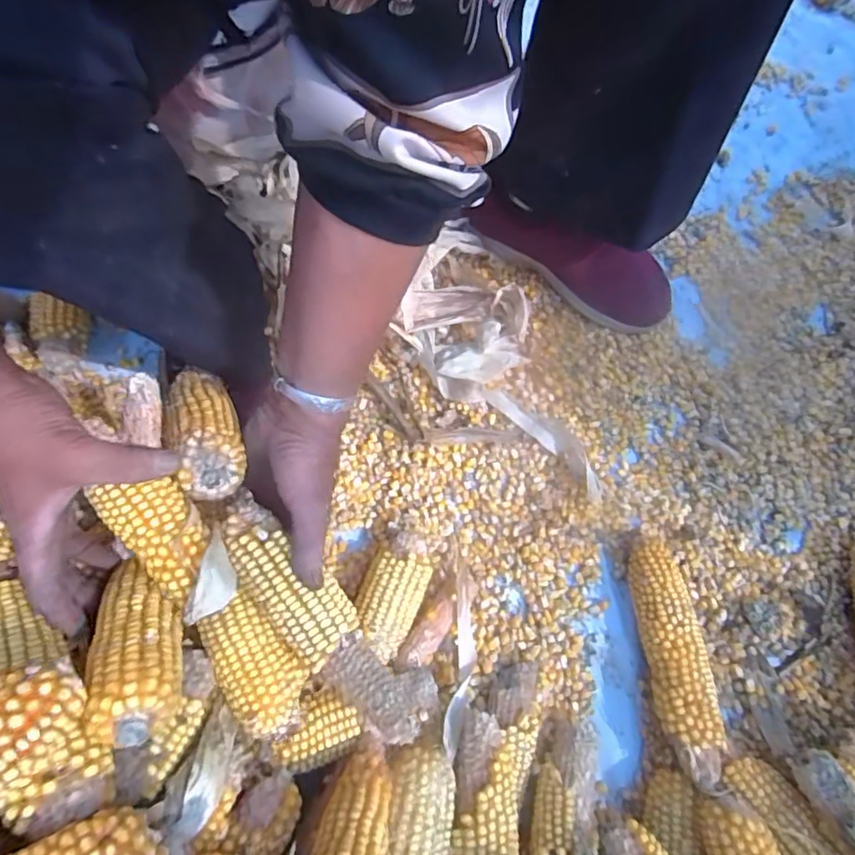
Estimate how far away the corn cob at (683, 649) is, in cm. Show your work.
Edge pixels: (649, 535), (704, 790)
Physical size: about 22.0 cm
Size in pixels = sqrt((704 - 649)^2 + (790 - 535)^2) = 261 px
Focal length: about 570 px
Depth = focal length * physical size / size in pixels = 570 * 22.0 / 261 = 48.0 cm
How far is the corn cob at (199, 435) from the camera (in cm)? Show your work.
Edge pixels: (186, 369), (215, 501)
Physical size: about 10.3 cm
Size in pixels = sqrt((215 - 186)^2 + (501 - 369)^2) = 135 px
Depth = focal length * physical size / size in pixels = 570 * 10.3 / 135 = 43.5 cm
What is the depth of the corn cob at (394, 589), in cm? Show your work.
Edge pixels: (418, 535), (371, 646)
Physical size: about 10.5 cm
Size in pixels = sqrt((418 - 371)^2 + (646 - 535)^2) = 121 px
Depth = focal length * physical size / size in pixels = 570 * 10.5 / 121 = 49.5 cm
